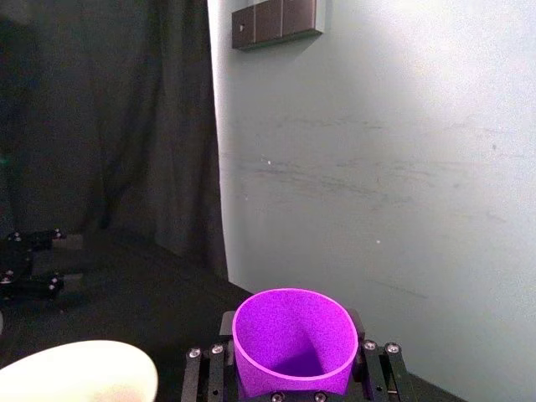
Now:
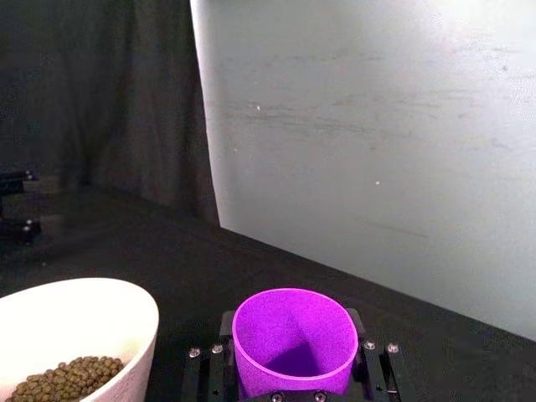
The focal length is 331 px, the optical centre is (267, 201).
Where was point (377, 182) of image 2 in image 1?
[378, 241]
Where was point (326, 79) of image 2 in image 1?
[332, 142]
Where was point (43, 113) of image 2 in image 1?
[73, 162]
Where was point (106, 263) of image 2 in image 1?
[117, 313]
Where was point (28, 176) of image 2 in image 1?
[57, 234]
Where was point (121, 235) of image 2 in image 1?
[132, 284]
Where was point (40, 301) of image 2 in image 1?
[57, 361]
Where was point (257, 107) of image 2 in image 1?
[268, 162]
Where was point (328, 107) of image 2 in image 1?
[333, 168]
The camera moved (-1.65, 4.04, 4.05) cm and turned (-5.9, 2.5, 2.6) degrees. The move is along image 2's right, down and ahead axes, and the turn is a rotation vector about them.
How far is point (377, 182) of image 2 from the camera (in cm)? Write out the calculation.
In image 1: (378, 241)
Lens distortion: small
Corrected for the turn = (378, 241) rotated by (5.9, -2.5, -2.6) degrees = (362, 202)
Shift in y = 202 - 182 = 20 px
Pixels from centre = 202 - 201 = 1 px
Depth = (focal length * move down - pixels from centre * move ahead) / shift = (331 * 4.04 - 1 * 4.05) / 20 = (1337.24 - 4.05) / 20 = 1333.19 / 20 = 66.7 cm
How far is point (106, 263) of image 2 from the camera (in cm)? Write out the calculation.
In image 1: (117, 313)
Lens distortion: small
Corrected for the turn = (117, 313) rotated by (5.9, -2.5, -2.6) degrees = (109, 285)
Shift in y = 285 - 263 = 22 px
Pixels from centre = 285 - 201 = 84 px
Depth = (focal length * move down - pixels from centre * move ahead) / shift = (331 * 4.04 - 84 * 4.05) / 22 = (1337.24 - 340.2) / 22 = 997.04 / 22 = 45.3 cm
